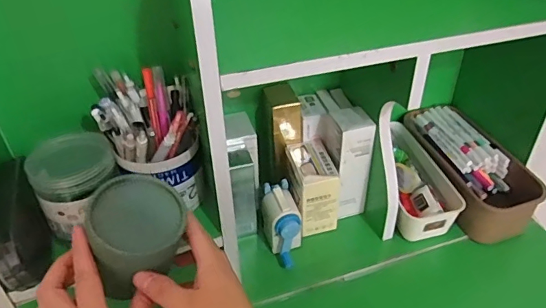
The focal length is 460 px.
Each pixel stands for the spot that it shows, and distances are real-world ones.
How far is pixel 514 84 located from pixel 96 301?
1.988 feet

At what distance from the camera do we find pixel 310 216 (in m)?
0.627

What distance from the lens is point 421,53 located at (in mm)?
459

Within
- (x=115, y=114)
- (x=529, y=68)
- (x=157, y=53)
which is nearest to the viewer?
(x=115, y=114)

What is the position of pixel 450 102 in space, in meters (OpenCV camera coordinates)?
(0.302, -0.087, 0.756)

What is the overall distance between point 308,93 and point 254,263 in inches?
10.03

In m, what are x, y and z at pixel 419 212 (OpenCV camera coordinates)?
(0.205, 0.082, 0.630)

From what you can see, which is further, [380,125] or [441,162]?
[441,162]

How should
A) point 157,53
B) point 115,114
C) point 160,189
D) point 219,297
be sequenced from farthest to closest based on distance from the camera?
point 157,53, point 115,114, point 160,189, point 219,297

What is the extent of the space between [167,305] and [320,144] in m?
0.324

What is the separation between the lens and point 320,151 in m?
0.637

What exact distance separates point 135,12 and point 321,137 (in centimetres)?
28.6

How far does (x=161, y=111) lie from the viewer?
1.714ft

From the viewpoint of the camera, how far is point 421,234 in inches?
24.32

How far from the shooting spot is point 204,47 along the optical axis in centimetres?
38.3

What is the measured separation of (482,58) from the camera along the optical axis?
0.683m

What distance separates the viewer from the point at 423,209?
62.5cm

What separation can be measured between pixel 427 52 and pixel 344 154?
0.187 meters

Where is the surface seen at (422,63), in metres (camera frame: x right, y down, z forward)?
(0.156, -0.095, 0.465)

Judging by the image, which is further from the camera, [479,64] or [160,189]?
[479,64]

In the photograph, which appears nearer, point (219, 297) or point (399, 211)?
point (219, 297)

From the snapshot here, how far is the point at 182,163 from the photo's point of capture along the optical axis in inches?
20.41

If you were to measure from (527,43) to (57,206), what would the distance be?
61.1cm
